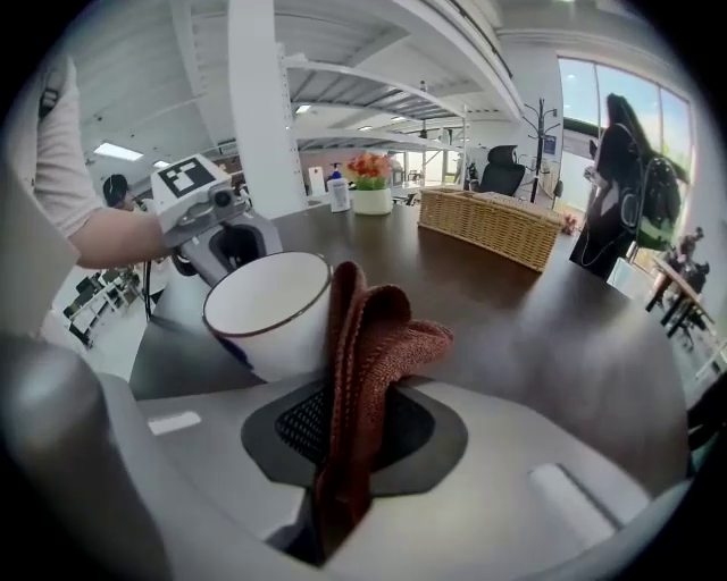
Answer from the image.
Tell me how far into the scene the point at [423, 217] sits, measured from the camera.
Somewhere near 0.409 m.
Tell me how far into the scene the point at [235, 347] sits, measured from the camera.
Somewhere near 0.066 m.
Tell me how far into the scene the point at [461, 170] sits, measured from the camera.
Somewhere near 1.688 m.
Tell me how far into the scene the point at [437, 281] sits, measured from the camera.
Somewhere near 0.236 m.
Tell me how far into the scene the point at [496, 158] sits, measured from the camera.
Somewhere near 0.914 m.
